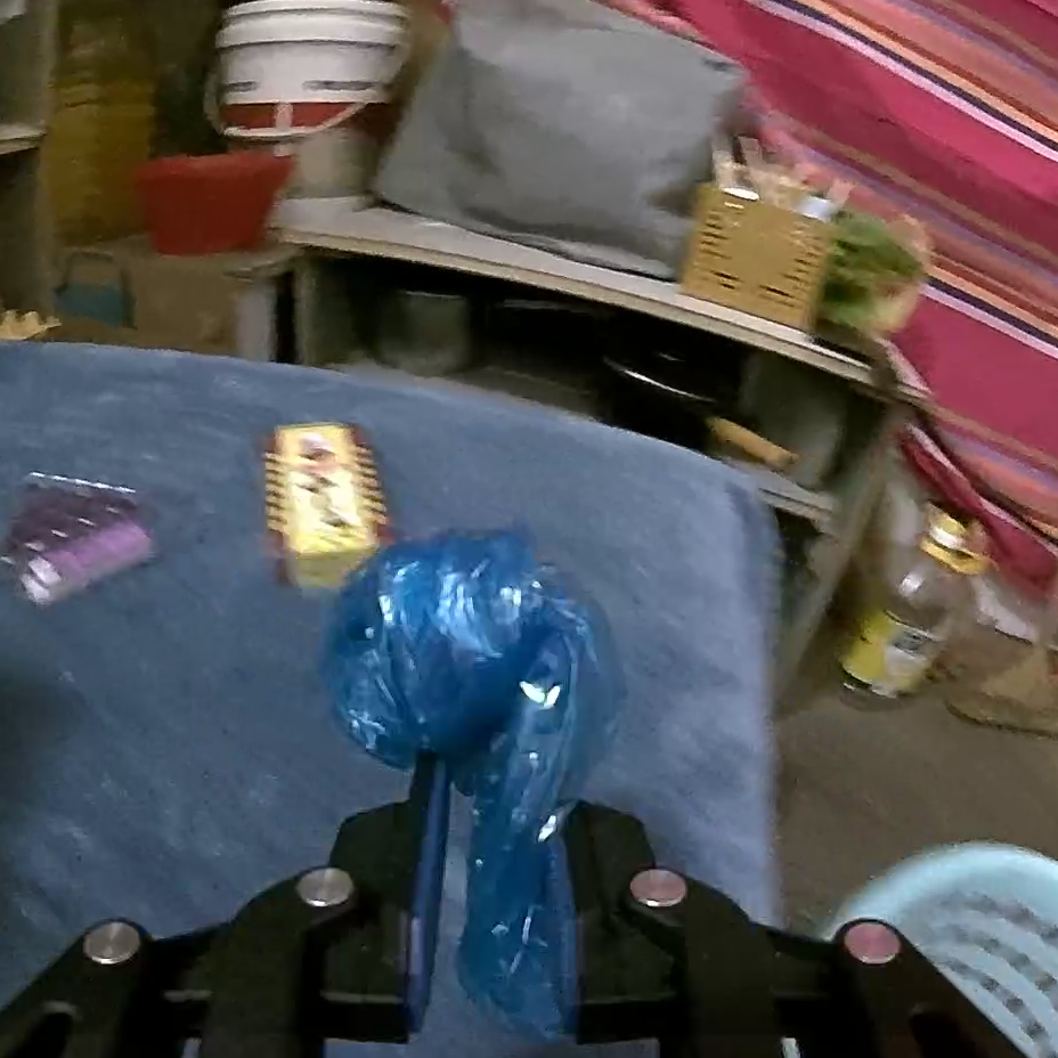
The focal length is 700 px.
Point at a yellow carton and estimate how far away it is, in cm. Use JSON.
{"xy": [326, 501], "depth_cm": 35.6}
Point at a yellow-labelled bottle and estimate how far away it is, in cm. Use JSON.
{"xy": [918, 610], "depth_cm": 96.4}
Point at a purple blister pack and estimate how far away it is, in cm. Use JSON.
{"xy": [75, 539], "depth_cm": 32.9}
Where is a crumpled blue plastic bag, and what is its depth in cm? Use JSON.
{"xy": [474, 642], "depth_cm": 10.3}
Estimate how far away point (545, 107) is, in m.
0.71
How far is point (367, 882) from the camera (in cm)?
7.9
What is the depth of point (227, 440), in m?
0.42
